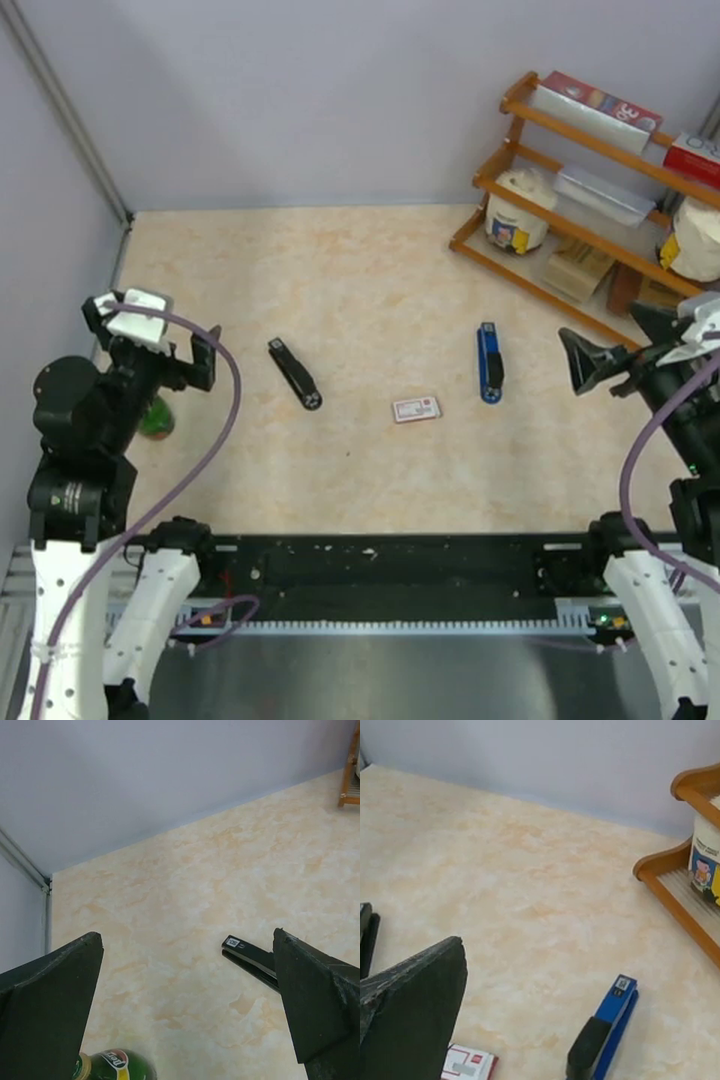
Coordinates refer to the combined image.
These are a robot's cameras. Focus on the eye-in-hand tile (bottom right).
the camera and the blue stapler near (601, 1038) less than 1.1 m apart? yes
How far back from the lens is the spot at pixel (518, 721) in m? It's about 0.791 m away.
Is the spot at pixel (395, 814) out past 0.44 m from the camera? yes
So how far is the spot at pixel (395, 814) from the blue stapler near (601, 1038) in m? approx 0.626 m
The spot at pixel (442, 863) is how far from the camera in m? Maybe 0.767 m.
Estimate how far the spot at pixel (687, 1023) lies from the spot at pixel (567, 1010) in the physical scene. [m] Roughly 0.146 m.
